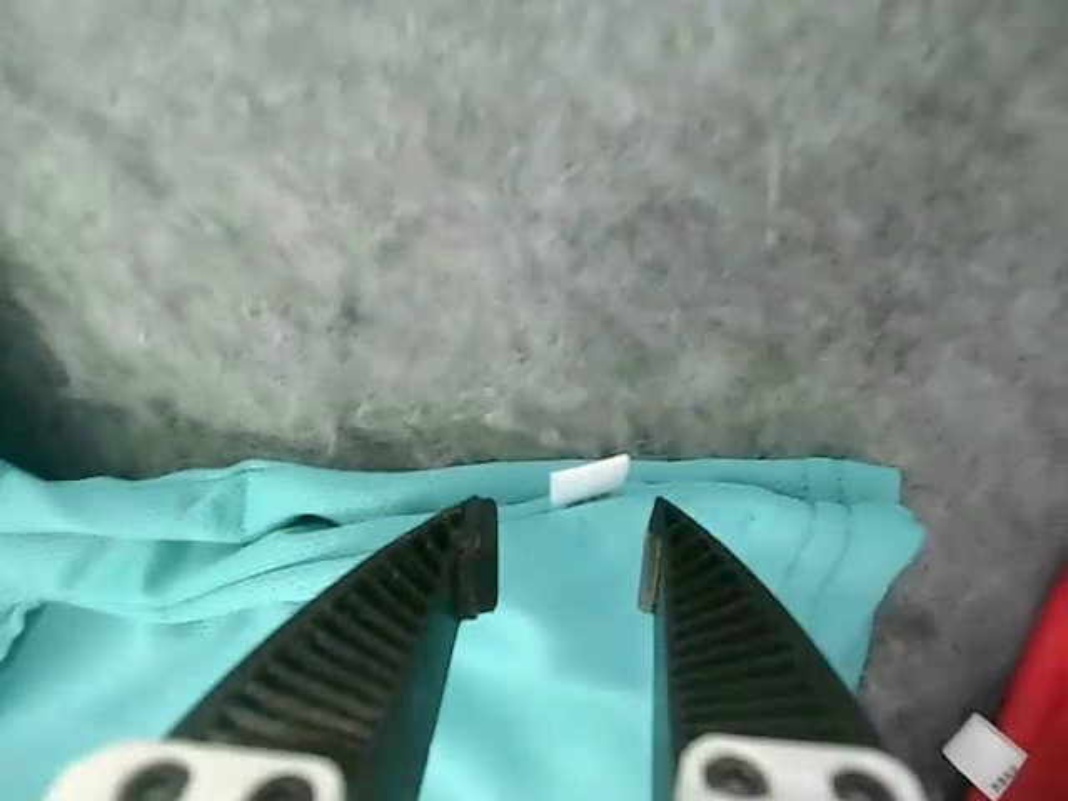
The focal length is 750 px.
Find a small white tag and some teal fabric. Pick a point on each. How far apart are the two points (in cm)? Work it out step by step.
Small white tag: at (589, 481), depth ≈ 15.1 cm
Teal fabric: at (783, 534), depth ≈ 14.8 cm
Difference in the image plane ≈ 3.9 cm
Depth difference = 15.1 - 14.8 = 0.3 cm
Distance = √(difference in the image plane² + depth difference²) = √(3.9² + 0.3²) = 3.9 cm
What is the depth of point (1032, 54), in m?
0.122
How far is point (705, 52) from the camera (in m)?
0.122
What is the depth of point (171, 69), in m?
0.123
